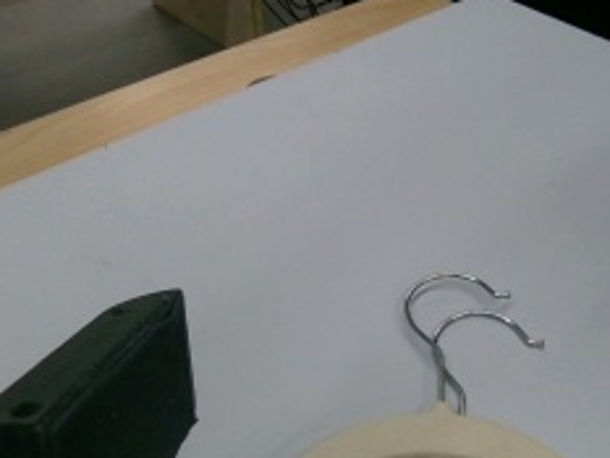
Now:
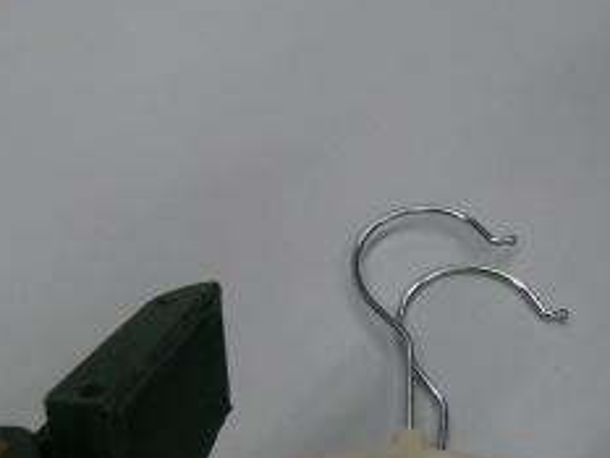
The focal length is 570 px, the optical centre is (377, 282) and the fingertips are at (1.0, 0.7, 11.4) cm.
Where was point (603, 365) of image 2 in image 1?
[569, 376]
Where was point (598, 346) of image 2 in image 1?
[569, 365]
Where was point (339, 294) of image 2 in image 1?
[395, 326]
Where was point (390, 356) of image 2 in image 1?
[428, 364]
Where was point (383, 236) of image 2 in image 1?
[424, 292]
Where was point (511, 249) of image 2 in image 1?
[508, 302]
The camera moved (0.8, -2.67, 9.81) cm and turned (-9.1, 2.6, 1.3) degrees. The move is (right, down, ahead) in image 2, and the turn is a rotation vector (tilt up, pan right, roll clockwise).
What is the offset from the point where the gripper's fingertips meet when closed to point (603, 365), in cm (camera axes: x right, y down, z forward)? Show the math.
In image 1: (569, 376)
Lens distortion: small
Without the rotation = (569, 376) rotated by (9.1, -2.6, -1.3) degrees = (539, 280)
Shift in y = 280 − 365 = -85 px
Pixels from centre = 280 − 282 = -2 px
Depth = (focal length × move down − pixels from centre × move ahead) / shift = (570 × (-2.67) − (-2) × 9.81) / (-85) = (-1521.9 − (-19.62)) / (-85) = -1502.28 / (-85) = 17.7 cm
Right of the camera = (x − centre x) × depth / focal length = (603 − 377) × 17.7 / 570 = 7.0 cm
Down from the camera = (y − centre y) × depth / focal length = (365 − 282) × 17.7 / 570 = 2.6 cm
Offset = (right, down, depth) − fingertips = (7.0, 2.6, 17.7) − (1.0, 0.7, 11.4) = (6.0, 1.9, 6.3) cm
Would closing now pinch that exact spot? no
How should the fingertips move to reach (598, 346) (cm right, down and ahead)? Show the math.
In image 1: (569, 365)
Lens distortion: small
Without the rotation = (569, 365) rotated by (9.1, -2.6, -1.3) degrees = (540, 269)
Shift in y = 269 − 346 = -77 px
Pixels from centre = 269 − 282 = -13 px
Depth = (focal length × move down − pixels from centre × move ahead) / shift = (570 × (-2.67) − (-13) × 9.81) / (-77) = (-1521.9 − (-127.53)) / (-77) = -1394.37 / (-77) = 18.1 cm
Right of the camera = (x − centre x) × depth / focal length = (598 − 377) × 18.1 / 570 = 7.0 cm
Down from the camera = (y − centre y) × depth / focal length = (346 − 282) × 18.1 / 570 = 2.0 cm
Offset = (right, down, depth) − fingertips = (7.0, 2.0, 18.1) − (1.0, 0.7, 11.4) = (6.0, 1.3, 6.7) cm
Would closing now pinch that exact spot? no
